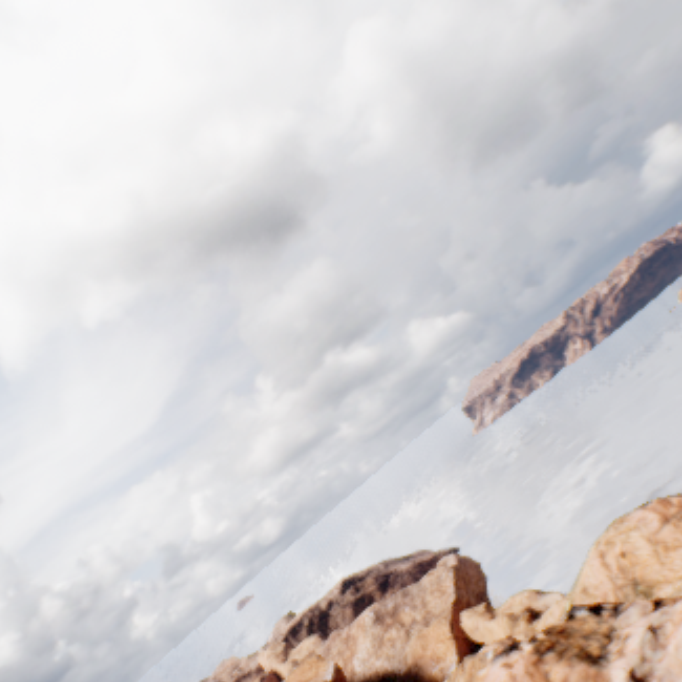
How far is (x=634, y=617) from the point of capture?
25896mm

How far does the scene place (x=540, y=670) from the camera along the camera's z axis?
24862 mm

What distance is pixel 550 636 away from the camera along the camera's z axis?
26512 millimetres

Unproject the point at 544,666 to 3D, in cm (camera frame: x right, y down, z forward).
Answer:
(748, 1234, 2490)

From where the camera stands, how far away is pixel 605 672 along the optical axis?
23.9m

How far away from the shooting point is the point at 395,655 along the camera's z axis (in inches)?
3018

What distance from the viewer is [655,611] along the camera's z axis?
24825 millimetres

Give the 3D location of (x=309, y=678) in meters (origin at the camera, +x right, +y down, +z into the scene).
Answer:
(-3.49, 35.85, 66.86)

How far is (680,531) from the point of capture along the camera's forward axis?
47.1m

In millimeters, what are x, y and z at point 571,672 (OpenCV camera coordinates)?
(8270, 12256, 24343)

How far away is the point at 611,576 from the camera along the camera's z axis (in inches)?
1874

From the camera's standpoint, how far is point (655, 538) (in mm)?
47640
